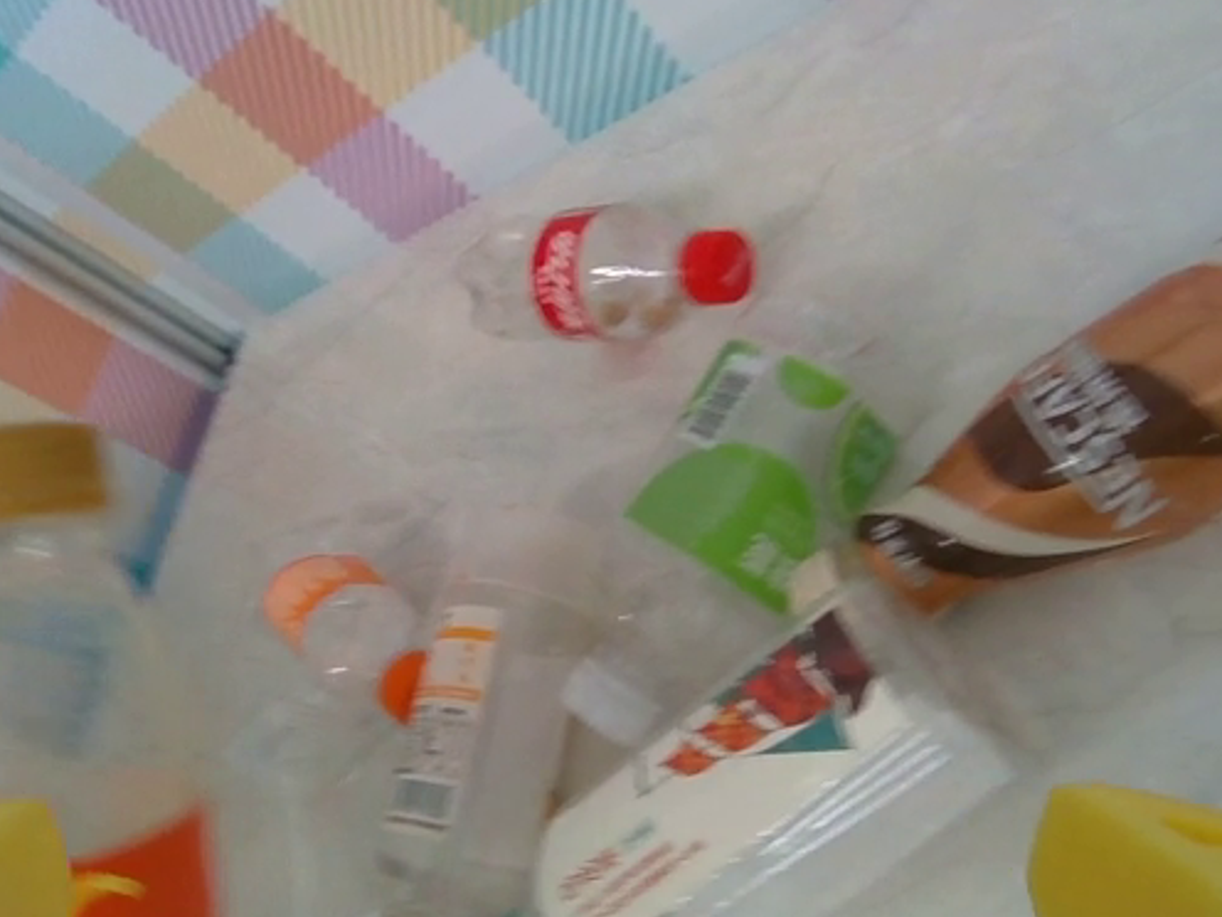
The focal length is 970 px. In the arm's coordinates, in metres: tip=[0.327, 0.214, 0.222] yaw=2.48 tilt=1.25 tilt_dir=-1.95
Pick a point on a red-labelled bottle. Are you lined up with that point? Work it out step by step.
Red-labelled bottle: at (614, 272)
Where the gripper would land if lowered vertically: below the picture
Gap right in the picture ~ -0.085 m
Gap up in the picture ~ 0.298 m
Picture right, in the arm's axes = (cos(yaw), sin(yaw)) = (cos(2.48), sin(2.48)) = (-0.789, 0.614)
Picture up, in the arm's axes = (-sin(yaw), cos(yaw)) = (-0.614, -0.789)
Move = gap right * picture right + gap up * picture up = -0.085 * (-0.789, 0.614) + 0.298 * (-0.614, -0.789) = (-0.116, -0.287) m
Goal = tip + move = (0.327, 0.214) + (-0.116, -0.287) = (0.211, -0.073) m
Distance to move = sqrt((-0.116)**2 + (-0.287)**2) = 0.310 m
Lined up (within 0.02 m)? 0.310 >= 0.02, so no
